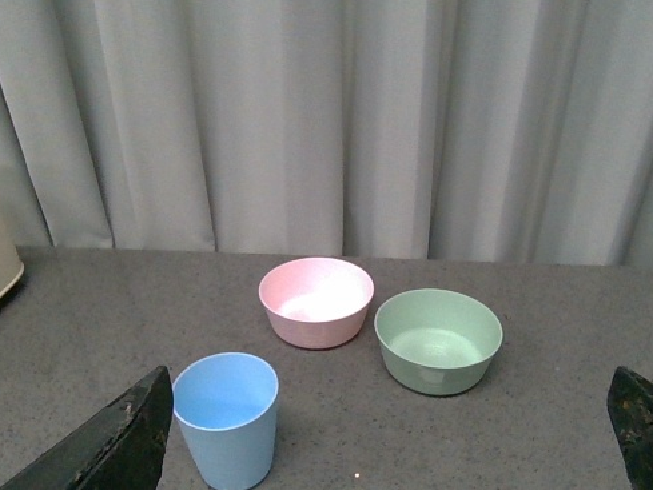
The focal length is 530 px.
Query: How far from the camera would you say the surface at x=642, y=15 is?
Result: 55.1 centimetres
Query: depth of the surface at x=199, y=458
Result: 37.3 centimetres
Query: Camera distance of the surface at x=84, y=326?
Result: 57.9 centimetres
